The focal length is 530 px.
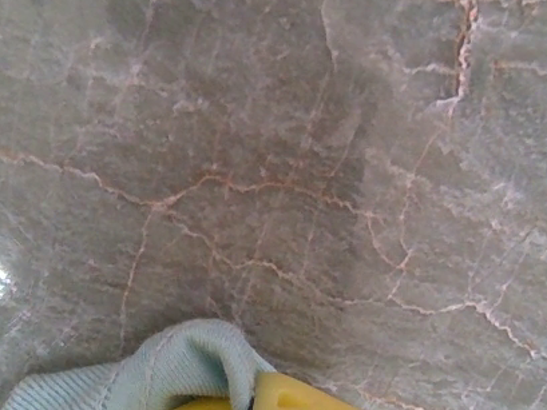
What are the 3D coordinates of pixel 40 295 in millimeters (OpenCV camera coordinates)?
(-39, 15, 85)

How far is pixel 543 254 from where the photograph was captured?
9.3 centimetres

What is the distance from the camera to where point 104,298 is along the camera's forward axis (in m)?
0.087

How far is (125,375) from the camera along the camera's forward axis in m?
0.085

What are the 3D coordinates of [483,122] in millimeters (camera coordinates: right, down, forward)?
(33, -13, 84)

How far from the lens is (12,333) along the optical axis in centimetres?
8.7

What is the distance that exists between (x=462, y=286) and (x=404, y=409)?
27mm

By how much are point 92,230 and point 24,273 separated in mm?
14

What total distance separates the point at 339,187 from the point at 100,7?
4.5 centimetres

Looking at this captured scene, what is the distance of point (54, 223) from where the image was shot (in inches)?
3.22

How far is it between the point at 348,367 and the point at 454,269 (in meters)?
0.026

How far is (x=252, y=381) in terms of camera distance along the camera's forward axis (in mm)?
81

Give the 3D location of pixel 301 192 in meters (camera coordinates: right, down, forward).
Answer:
(0.004, -0.002, 0.085)

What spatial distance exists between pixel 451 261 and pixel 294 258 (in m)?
0.027

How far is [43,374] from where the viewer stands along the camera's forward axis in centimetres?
9.0

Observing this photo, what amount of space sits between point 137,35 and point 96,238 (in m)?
0.032

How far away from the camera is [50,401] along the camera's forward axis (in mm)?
88

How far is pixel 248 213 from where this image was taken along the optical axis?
0.279 ft
